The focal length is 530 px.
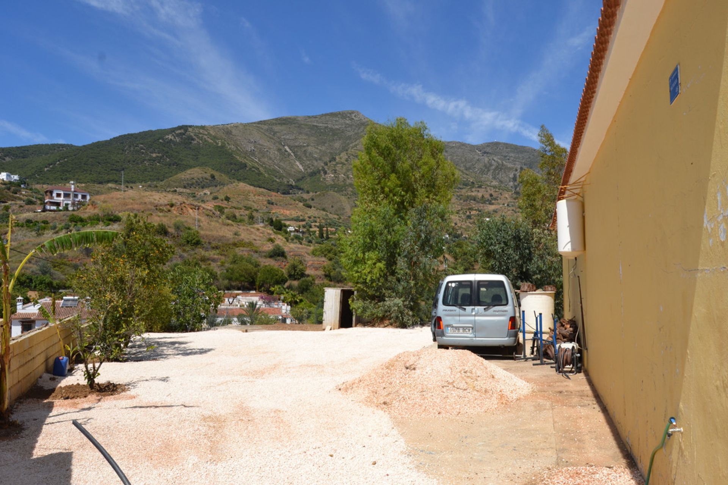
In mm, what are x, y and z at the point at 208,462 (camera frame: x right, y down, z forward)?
(-1640, 2320, 5598)

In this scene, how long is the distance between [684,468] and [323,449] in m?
3.86

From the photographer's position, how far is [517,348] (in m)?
13.0

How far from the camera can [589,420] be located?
6613 mm

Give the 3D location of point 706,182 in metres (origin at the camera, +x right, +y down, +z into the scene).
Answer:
(1.83, -0.32, 2.83)

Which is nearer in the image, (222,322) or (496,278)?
(496,278)

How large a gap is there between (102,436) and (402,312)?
15002 millimetres

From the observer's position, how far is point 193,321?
2125 cm

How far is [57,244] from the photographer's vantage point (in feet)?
27.6

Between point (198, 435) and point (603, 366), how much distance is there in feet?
17.3

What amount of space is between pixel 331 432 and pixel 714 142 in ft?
17.8

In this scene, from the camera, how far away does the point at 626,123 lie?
5.17 m

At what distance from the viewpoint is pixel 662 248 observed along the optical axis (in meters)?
3.70

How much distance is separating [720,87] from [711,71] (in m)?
0.17

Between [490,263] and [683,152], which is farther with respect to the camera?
[490,263]

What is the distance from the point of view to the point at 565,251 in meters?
9.34

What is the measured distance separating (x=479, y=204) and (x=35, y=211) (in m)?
57.8

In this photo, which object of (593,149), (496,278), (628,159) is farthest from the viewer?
(496,278)

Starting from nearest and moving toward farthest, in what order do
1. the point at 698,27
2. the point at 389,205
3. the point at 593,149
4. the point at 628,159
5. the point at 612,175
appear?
1. the point at 698,27
2. the point at 628,159
3. the point at 612,175
4. the point at 593,149
5. the point at 389,205

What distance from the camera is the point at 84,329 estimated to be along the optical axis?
11.5 m

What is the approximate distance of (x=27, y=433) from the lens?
21.3 ft

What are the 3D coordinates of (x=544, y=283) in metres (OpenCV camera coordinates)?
(7.78, 1.78, 22.92)
